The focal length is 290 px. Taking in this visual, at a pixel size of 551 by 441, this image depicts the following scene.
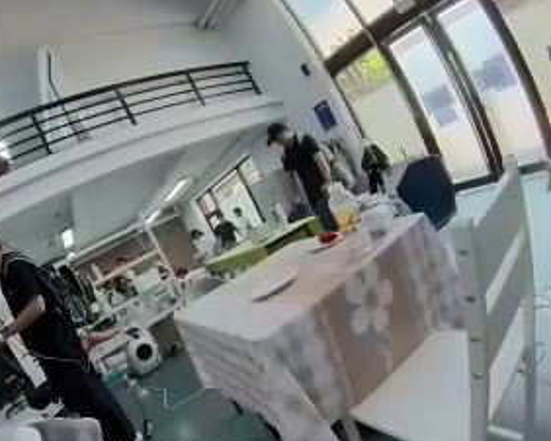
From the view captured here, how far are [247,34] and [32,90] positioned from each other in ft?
12.750

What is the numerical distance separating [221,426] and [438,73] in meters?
4.817

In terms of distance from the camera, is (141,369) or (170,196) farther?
(170,196)

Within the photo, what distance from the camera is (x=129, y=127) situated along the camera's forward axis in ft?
12.243

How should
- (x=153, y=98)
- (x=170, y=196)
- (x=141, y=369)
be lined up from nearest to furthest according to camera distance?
(x=141, y=369)
(x=153, y=98)
(x=170, y=196)

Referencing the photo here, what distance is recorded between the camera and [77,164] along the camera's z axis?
10.527 ft

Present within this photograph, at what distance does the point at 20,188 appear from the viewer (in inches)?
107.08

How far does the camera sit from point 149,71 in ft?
14.749

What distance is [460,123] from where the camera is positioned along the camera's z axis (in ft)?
13.086

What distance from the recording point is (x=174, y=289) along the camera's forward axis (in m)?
3.433

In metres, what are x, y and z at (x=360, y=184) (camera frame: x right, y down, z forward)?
(1.358, -0.594, 4.905)

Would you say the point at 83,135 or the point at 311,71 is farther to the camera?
the point at 311,71

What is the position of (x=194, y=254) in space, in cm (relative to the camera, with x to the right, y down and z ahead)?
(-155.4, 63.3, 554.8)

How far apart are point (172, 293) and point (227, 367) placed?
2957 millimetres

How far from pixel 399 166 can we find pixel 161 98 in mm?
3679

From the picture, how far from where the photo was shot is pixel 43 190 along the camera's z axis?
113.65 inches

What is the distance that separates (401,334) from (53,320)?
172.0 cm

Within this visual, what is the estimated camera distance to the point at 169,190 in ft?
17.952

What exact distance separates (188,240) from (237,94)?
2870 millimetres

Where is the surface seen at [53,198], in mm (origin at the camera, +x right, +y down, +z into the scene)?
(-2624, -402, 2993)

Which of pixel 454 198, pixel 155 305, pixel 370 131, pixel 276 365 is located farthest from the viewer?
pixel 370 131

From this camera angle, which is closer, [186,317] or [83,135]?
[186,317]

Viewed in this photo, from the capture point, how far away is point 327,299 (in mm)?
630
